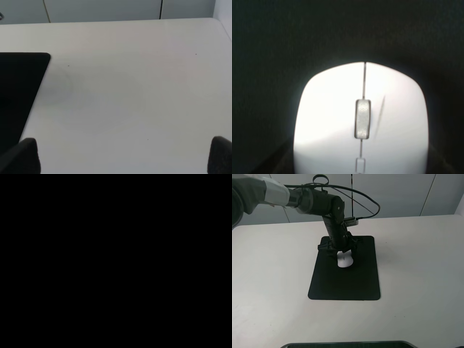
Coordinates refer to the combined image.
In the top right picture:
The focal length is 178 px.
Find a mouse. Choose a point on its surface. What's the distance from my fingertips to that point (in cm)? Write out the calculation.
Where the fingertips would meet: pixel (356, 139), depth ≈ 11.7 cm
Mouse: pixel (341, 120), depth ≈ 7.9 cm
Ahead = object depth - fingertip depth = 7.9 - 11.7 = -3.8 cm
Right of the fingertips ≈ -0.8 cm
Down from the fingertips ≈ -2.1 cm
Straight-line distance = sqrt(ahead^2 + right^2 + down^2) = sqrt((-3.8)^2 + (-0.8)^2 + (-2.1)^2) = 4.4 cm
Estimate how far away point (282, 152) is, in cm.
7.9
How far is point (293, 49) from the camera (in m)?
0.110
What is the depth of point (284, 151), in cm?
8.0
